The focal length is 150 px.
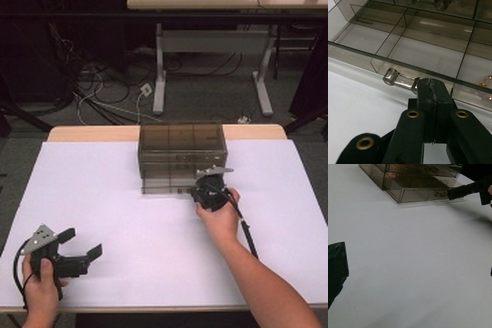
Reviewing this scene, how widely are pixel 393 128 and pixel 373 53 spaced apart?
8.5 centimetres

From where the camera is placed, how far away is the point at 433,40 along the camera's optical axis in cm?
15.7

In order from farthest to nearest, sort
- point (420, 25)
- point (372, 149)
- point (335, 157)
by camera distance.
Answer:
1. point (420, 25)
2. point (335, 157)
3. point (372, 149)

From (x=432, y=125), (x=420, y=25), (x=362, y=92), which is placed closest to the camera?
(x=432, y=125)

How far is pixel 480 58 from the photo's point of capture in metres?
0.137

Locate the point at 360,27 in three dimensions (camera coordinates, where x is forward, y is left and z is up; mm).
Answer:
(187, 61, 68)

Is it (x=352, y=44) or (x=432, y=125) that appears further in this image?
(x=352, y=44)

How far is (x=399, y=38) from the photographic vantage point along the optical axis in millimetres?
166

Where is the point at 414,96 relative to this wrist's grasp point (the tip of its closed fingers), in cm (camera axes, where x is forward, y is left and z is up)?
(1.4, 1.0, -0.6)

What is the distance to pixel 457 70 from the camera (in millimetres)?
135

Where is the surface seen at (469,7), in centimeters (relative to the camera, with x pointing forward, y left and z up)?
(10.5, -4.3, 5.4)

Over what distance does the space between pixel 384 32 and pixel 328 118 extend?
0.356 ft

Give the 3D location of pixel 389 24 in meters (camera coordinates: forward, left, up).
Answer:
(0.180, 0.024, 0.070)

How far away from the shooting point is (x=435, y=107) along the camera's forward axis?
7.1 centimetres

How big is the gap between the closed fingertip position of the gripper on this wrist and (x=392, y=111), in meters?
0.036

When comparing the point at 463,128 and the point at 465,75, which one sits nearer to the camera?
the point at 463,128

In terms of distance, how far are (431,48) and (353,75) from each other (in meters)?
0.084

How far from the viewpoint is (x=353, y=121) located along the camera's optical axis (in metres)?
0.126

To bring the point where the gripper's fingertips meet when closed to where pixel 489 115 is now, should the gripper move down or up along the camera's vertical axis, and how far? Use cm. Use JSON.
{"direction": "down", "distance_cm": 1.8}

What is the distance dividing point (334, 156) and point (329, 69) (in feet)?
0.288

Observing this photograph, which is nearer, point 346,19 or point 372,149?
point 372,149

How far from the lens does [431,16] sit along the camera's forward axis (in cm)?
17.4

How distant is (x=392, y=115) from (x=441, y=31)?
0.103 meters

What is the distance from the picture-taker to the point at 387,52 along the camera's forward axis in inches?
6.25

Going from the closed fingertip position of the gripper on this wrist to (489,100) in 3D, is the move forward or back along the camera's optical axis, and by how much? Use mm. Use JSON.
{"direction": "back", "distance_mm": 19}

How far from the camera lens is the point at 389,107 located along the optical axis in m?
0.127

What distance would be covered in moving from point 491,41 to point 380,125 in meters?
0.131
